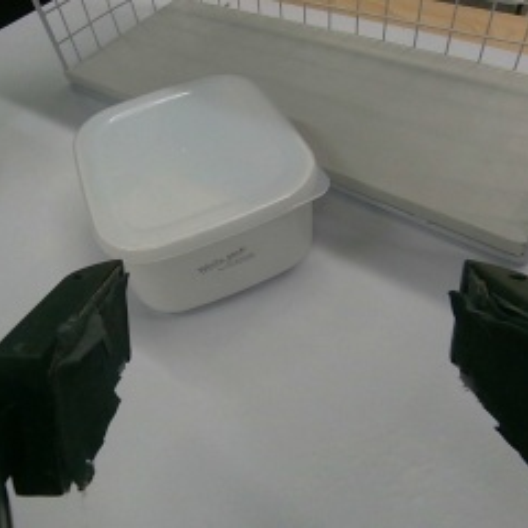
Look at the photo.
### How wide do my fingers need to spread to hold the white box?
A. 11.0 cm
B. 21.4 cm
A

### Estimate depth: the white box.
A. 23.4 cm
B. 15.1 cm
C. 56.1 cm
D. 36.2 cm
A

